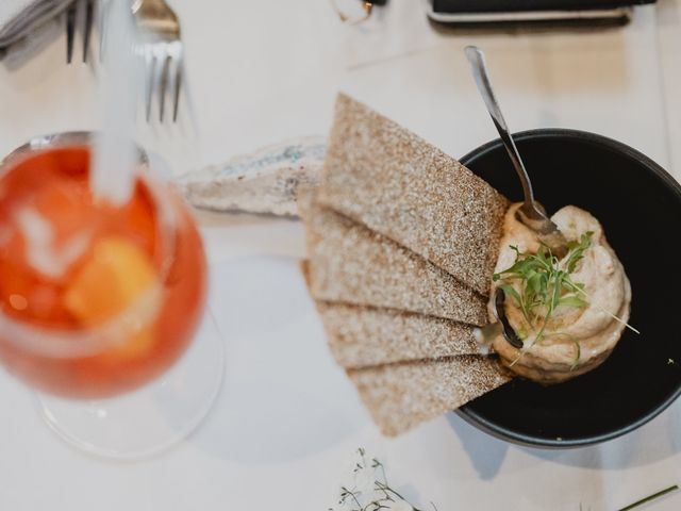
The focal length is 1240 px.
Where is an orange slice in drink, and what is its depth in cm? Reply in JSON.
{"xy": [113, 290], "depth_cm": 46.1}
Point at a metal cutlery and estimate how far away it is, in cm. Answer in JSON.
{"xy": [529, 205], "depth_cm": 60.1}
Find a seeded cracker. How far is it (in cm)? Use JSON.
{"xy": [411, 193], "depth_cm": 54.3}
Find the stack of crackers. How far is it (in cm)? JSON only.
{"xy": [403, 267], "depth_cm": 53.6}
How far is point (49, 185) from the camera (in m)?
0.484
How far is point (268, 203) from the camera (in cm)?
64.1
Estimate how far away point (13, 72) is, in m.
0.665
